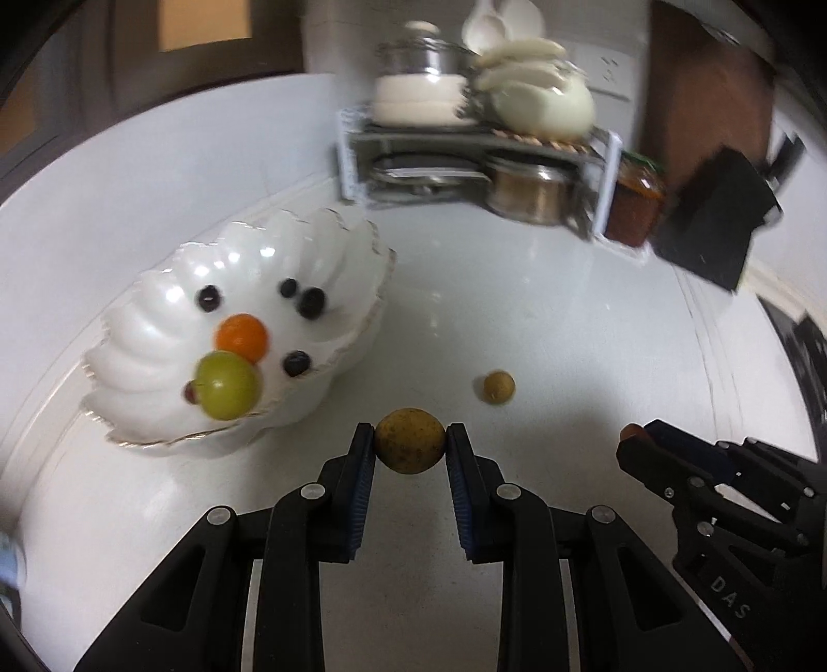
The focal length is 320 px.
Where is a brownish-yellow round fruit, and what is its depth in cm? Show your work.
Position in the image: (409, 437)
Endpoints: (374, 441), (444, 441)
Size in the image = 444 - 374 = 70 px
Real size ≈ 2.6 cm
Distance from the camera = focal length · real size / size in the image = 320 · 2.6 / 70 = 11.9 cm
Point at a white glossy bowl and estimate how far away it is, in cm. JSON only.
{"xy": [159, 334], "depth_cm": 24.9}
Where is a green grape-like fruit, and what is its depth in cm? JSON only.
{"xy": [228, 383], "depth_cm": 17.9}
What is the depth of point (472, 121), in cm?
36.9
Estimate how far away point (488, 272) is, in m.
0.333
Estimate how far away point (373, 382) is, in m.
0.234
